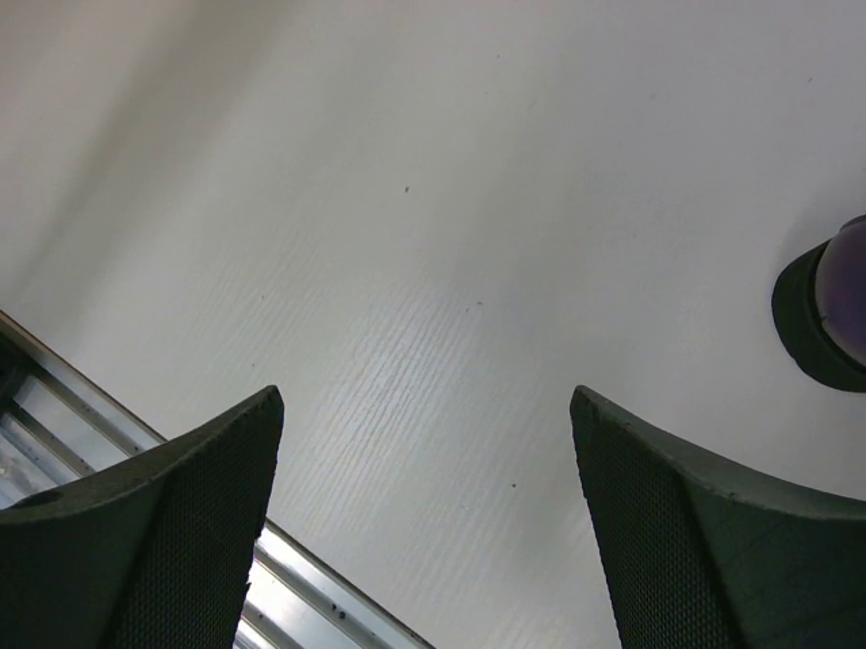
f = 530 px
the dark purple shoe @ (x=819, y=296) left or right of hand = Right.
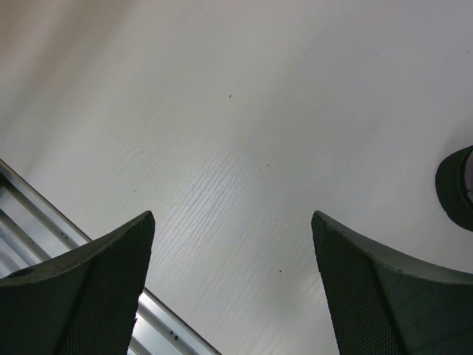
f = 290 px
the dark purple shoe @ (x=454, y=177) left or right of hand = Right.
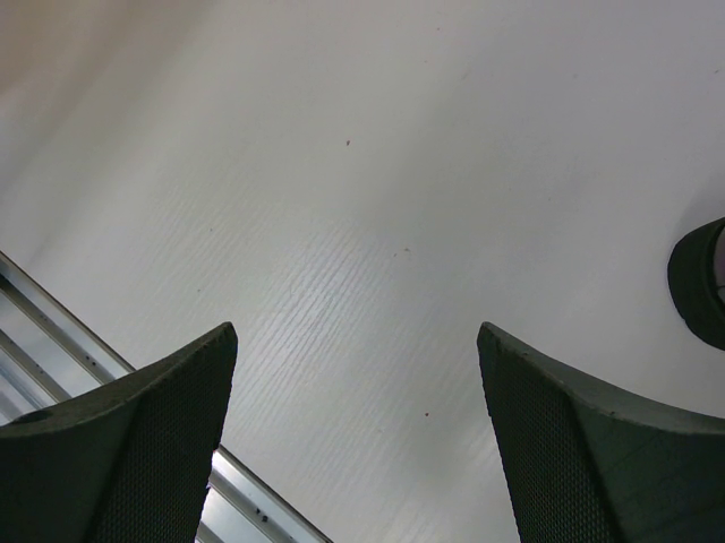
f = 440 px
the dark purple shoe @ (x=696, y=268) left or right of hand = Right.
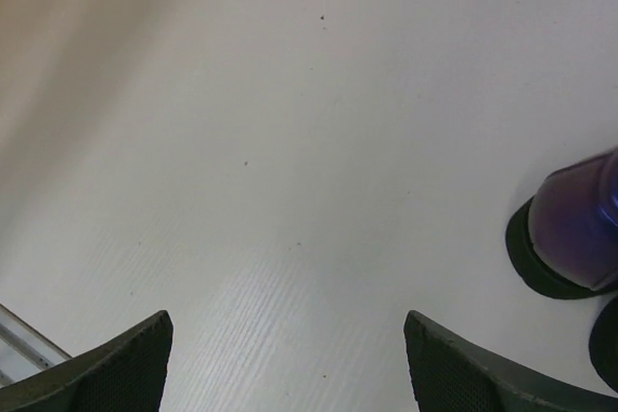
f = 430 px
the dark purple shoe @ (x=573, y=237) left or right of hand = Right.
